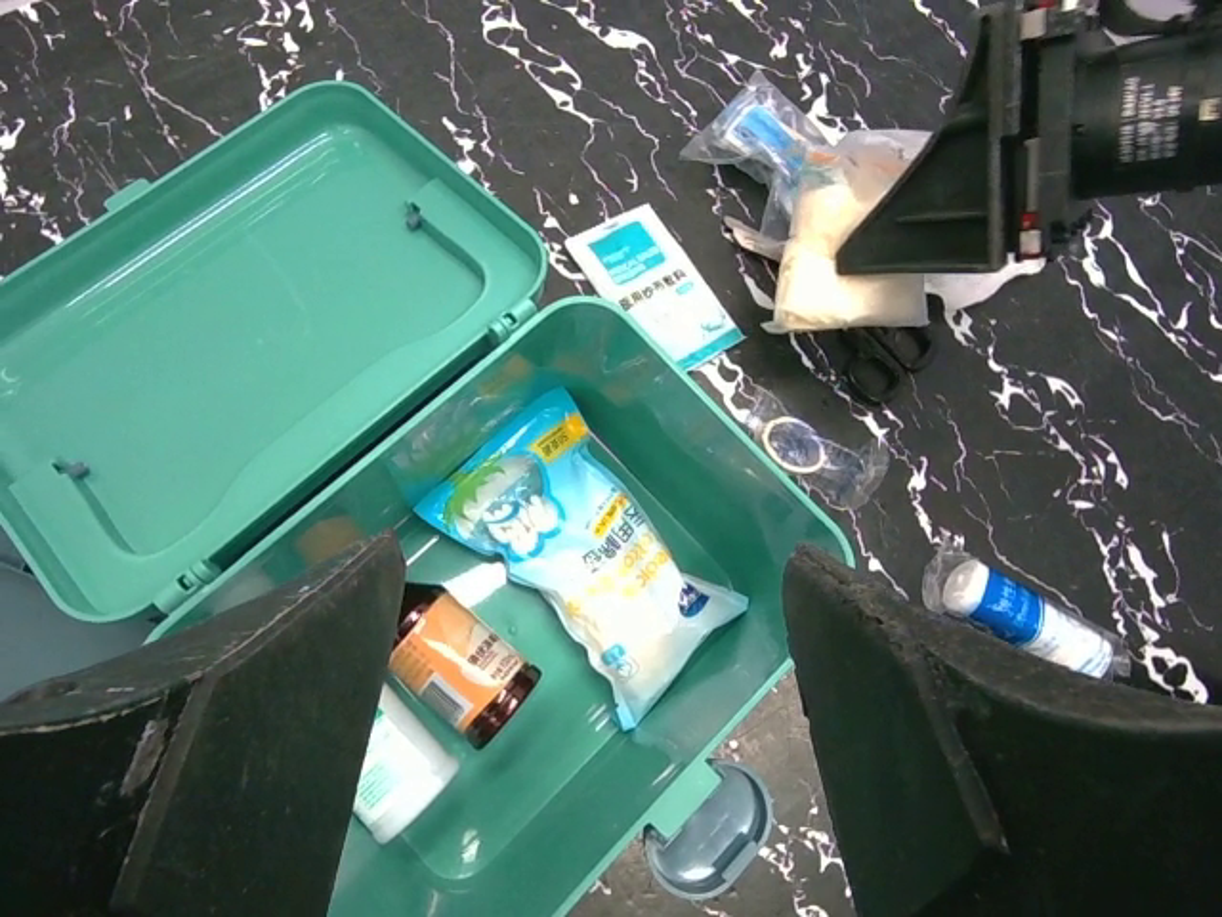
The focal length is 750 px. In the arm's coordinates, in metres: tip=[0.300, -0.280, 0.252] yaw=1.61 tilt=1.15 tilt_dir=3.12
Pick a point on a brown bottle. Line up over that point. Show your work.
Brown bottle: at (468, 677)
Where the gripper would land: (525, 627)
Offset right in the image ≈ -0.026 m
Offset up in the image ≈ -0.024 m
Image right, in the arm's axes = (cos(yaw), sin(yaw)) = (cos(1.61), sin(1.61)) = (-0.039, 0.999)
Image up, in the arm's axes = (-sin(yaw), cos(yaw)) = (-0.999, -0.039)
Move = offset right × image right + offset up × image up = -0.026 × (-0.039, 0.999) + (-0.024) × (-0.999, -0.039) = (0.025, -0.025) m
Target = tip + move = (0.300, -0.280) + (0.025, -0.025) = (0.325, -0.305) m
Length of the move = √(0.025² + (-0.025)²) = 0.035 m
Lined up already (within 0.02 m)? 0.035 ≥ 0.02, so no
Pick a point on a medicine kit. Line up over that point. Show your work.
Medicine kit: at (294, 325)
Where the gripper would land: (525, 627)
Offset right in the image ≈ -0.105 m
Offset up in the image ≈ 0.116 m
Image right, in the arm's axes = (cos(yaw), sin(yaw)) = (cos(1.61), sin(1.61)) = (-0.039, 0.999)
Image up, in the arm's axes = (-sin(yaw), cos(yaw)) = (-0.999, -0.039)
Move = offset right × image right + offset up × image up = -0.105 × (-0.039, 0.999) + 0.116 × (-0.999, -0.039) = (-0.112, -0.109) m
Target = tip + move = (0.300, -0.280) + (-0.112, -0.109) = (0.188, -0.389) m
Length of the move = √((-0.112)² + (-0.109)²) = 0.156 m
Lined up already (within 0.02 m)? 0.156 ≥ 0.02, so no
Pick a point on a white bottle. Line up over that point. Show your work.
White bottle: at (409, 768)
Where the gripper would land: (525, 627)
Offset right in the image ≈ -0.048 m
Offset up in the image ≈ -0.061 m
Image right, in the arm's axes = (cos(yaw), sin(yaw)) = (cos(1.61), sin(1.61)) = (-0.039, 0.999)
Image up, in the arm's axes = (-sin(yaw), cos(yaw)) = (-0.999, -0.039)
Move = offset right × image right + offset up × image up = -0.048 × (-0.039, 0.999) + (-0.061) × (-0.999, -0.039) = (0.063, -0.046) m
Target = tip + move = (0.300, -0.280) + (0.063, -0.046) = (0.363, -0.326) m
Length of the move = √(0.063² + (-0.046)²) = 0.078 m
Lined up already (within 0.02 m)? 0.078 ≥ 0.02, so no
